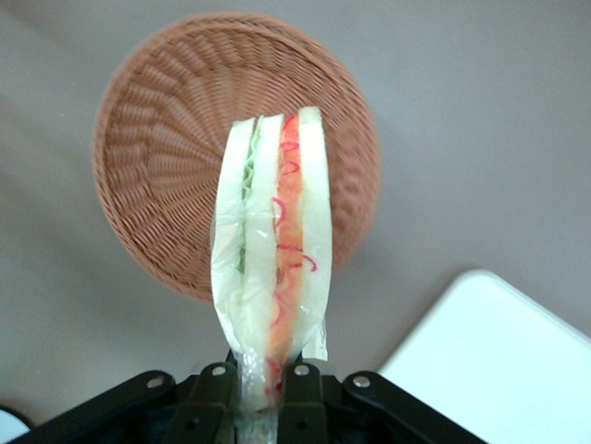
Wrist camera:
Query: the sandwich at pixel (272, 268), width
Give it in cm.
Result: approx. 5.2 centimeters
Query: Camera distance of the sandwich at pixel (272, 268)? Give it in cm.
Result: approx. 14.5 centimeters
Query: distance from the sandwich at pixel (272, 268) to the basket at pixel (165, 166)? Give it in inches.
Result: approx. 12.1 inches
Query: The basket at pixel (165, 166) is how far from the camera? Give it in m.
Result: approx. 0.405 meters
